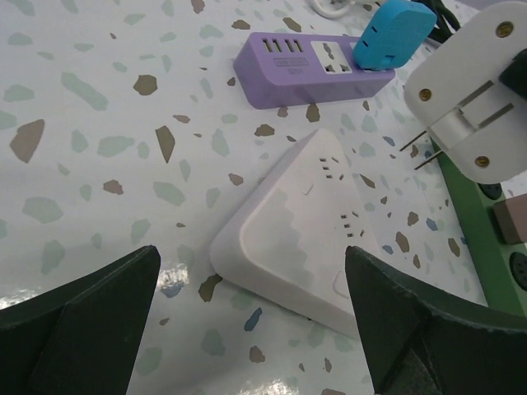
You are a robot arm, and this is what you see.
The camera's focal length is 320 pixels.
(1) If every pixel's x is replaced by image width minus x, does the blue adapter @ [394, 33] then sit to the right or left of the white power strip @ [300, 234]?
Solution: left
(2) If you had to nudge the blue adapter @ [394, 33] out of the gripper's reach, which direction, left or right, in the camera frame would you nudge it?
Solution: right
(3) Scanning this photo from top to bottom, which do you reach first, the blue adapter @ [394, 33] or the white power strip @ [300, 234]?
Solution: the blue adapter
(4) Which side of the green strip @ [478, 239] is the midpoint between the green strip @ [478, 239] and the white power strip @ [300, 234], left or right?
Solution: left
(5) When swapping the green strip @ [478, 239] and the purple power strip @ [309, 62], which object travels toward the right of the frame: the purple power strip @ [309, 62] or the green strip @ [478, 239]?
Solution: the purple power strip
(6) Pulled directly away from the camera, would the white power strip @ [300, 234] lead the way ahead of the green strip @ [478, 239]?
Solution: no
